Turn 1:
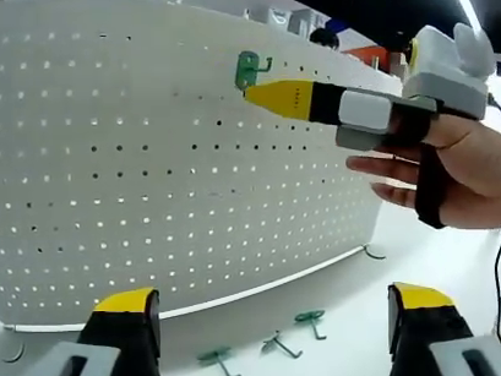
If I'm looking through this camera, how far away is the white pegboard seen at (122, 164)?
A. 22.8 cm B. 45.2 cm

A.

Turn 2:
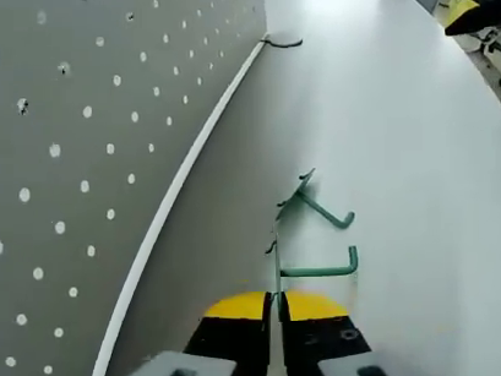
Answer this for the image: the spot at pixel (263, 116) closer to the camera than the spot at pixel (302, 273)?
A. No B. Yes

A.

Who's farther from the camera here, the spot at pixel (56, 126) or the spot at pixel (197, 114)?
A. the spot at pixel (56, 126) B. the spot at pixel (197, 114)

B.

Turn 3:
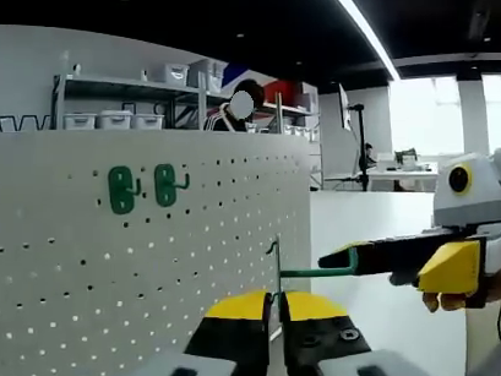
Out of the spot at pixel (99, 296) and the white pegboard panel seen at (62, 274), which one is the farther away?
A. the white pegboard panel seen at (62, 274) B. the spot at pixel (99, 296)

B.

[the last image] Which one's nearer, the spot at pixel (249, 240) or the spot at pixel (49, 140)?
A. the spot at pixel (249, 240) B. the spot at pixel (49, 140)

B.

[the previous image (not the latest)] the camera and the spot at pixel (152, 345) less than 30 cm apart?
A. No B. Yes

B.

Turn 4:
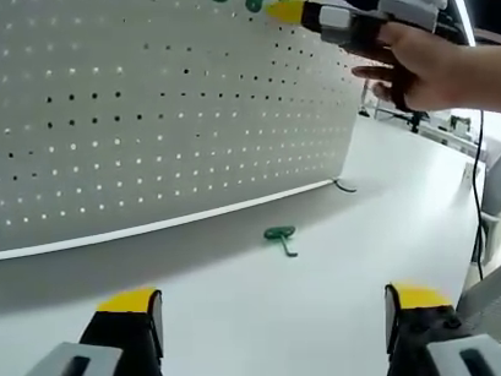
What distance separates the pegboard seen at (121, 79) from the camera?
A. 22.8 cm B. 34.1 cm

A.

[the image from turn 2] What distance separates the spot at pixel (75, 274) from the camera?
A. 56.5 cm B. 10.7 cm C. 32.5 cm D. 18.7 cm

B.

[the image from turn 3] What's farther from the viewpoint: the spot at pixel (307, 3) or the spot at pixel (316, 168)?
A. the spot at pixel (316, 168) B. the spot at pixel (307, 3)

A.

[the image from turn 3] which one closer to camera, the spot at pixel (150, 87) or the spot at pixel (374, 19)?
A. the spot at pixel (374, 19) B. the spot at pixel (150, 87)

B.

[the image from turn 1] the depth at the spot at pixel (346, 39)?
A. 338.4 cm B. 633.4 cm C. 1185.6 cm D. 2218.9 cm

A.

